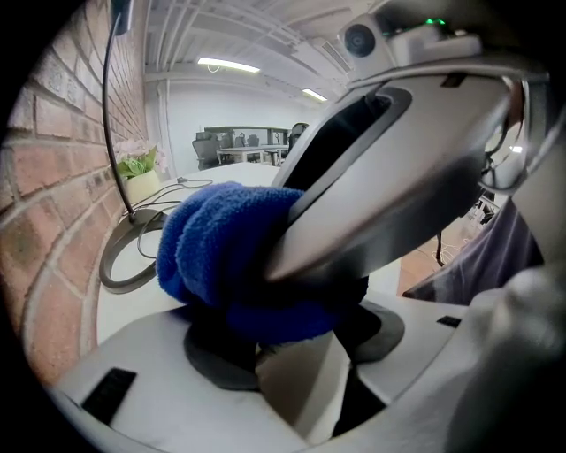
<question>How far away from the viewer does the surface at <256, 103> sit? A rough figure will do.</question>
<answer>3.2 meters</answer>
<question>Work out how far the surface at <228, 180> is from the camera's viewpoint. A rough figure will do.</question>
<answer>0.4 meters</answer>
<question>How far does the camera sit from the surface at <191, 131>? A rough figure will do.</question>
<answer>2.4 meters</answer>
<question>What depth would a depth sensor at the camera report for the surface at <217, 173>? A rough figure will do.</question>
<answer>0.5 meters</answer>
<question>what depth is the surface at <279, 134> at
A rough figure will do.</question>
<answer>4.2 meters</answer>
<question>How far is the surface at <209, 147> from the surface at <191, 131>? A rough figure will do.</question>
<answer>1.0 meters</answer>
